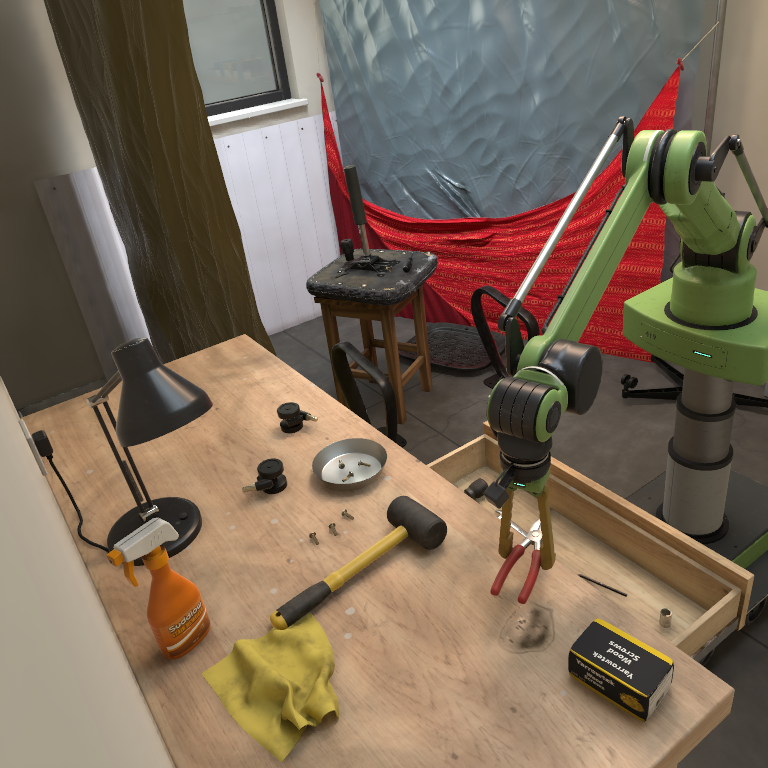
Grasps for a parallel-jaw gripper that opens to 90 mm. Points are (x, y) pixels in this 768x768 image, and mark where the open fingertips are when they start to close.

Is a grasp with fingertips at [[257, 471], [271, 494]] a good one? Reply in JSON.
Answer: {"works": true}

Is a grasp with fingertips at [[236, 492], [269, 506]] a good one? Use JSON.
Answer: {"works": false, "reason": "slips"}

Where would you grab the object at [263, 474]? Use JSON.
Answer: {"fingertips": [[250, 478], [291, 467]]}

